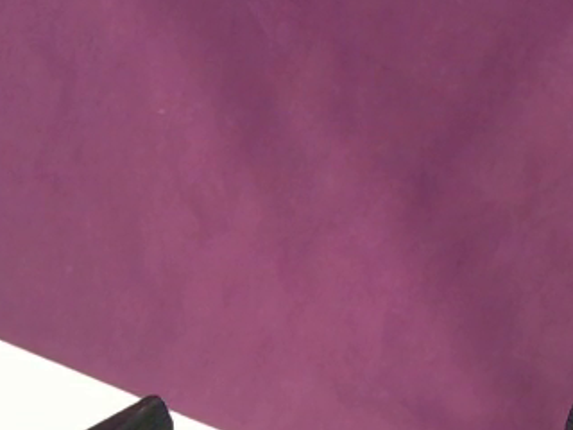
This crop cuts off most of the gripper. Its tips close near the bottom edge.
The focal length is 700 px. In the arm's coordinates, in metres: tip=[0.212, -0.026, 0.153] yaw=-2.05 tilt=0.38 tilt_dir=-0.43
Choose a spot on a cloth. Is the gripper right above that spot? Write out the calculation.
Cloth: at (378, 172)
Where the gripper would land: (378, 197)
Error right in the picture: about -0.001 m
Error up in the picture: about 0.010 m
Picture right, in the arm's axes = (cos(yaw), sin(yaw)) = (cos(-2.05), sin(-2.05)) = (-0.461, -0.887)
Picture up, in the arm's axes = (-sin(yaw), cos(yaw)) = (0.887, -0.461)
Move = error right * picture right + error up * picture up = -0.001 * (-0.461, -0.887) + 0.010 * (0.887, -0.461) = (0.009, -0.004) m
Target = tip + move = (0.212, -0.026) + (0.009, -0.004) = (0.221, -0.030) m
Length of the move = sqrt(0.009^2 + (-0.004)^2) = 0.010 m
Lined up (within 0.02 m)? 0.010 < 0.02, so yes
